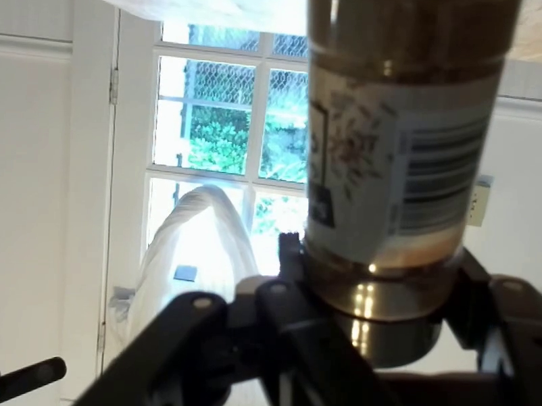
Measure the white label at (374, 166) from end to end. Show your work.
Real size ≈ 3.7 cm
Edge pixels: (308, 163), (476, 171)
Size in pixels = √((476 - 308)² + (171 - 163)²) = 168 px
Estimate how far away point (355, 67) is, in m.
0.09
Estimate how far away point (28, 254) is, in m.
1.69
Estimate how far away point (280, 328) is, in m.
0.10
